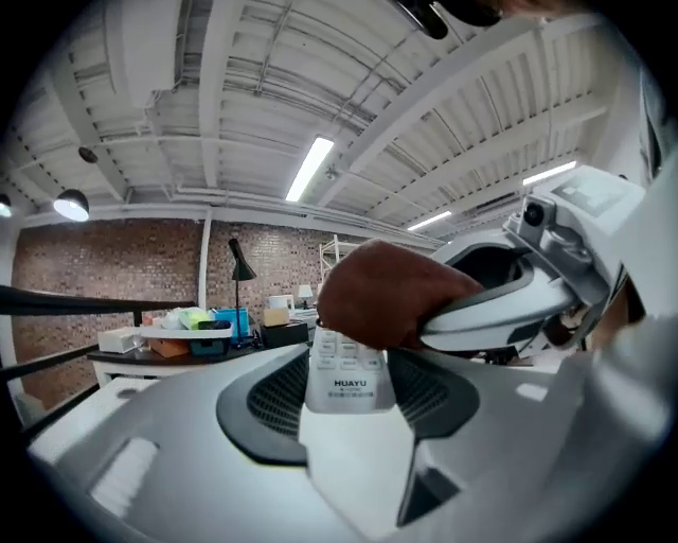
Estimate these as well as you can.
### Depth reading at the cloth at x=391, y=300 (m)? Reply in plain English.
0.09 meters or so.

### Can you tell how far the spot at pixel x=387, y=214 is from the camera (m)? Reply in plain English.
The depth is 3.75 meters.

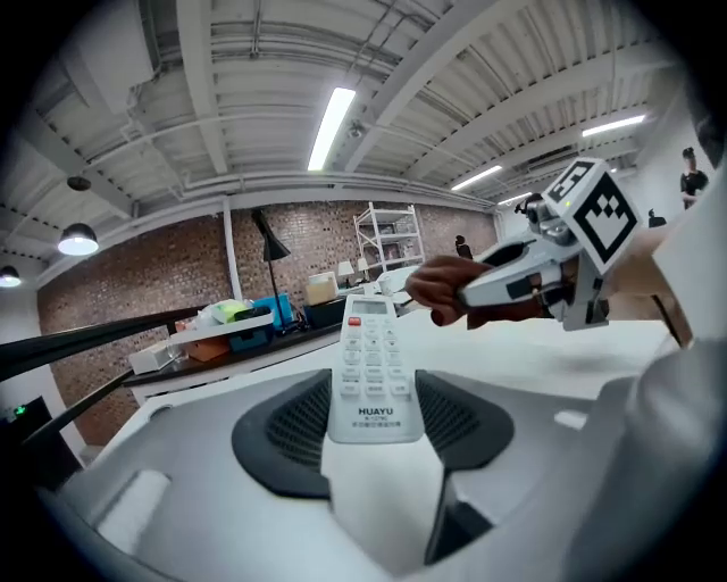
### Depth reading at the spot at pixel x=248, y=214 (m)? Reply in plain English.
2.31 meters or so.

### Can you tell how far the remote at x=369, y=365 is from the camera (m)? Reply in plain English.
The depth is 0.10 meters.

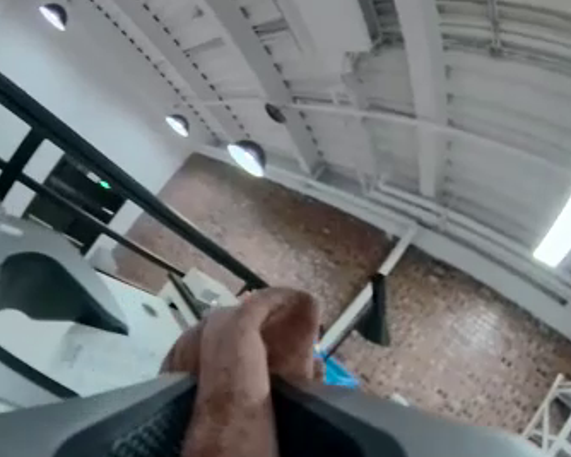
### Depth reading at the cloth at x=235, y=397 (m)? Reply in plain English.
0.09 meters or so.

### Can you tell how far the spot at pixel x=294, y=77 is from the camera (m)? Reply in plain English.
The depth is 2.95 meters.

